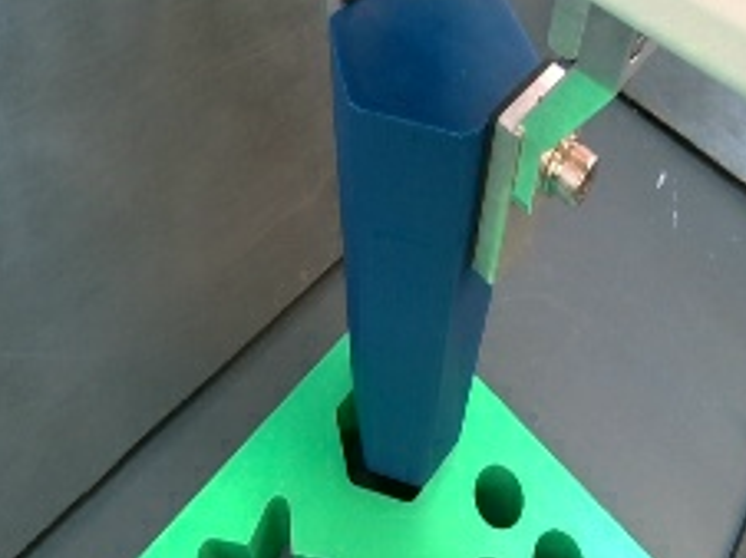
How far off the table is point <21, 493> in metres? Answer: 0.020
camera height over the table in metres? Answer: 0.270
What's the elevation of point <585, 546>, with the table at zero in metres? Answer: 0.052
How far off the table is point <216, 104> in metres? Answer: 0.084
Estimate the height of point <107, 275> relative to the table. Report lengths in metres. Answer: 0.057
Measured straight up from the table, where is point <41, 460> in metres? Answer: 0.023
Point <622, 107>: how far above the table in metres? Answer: 0.000
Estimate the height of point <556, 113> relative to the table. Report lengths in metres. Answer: 0.204
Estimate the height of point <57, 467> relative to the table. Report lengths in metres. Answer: 0.017
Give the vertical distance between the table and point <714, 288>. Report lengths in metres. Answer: 0.000
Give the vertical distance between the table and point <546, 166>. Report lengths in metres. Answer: 0.194
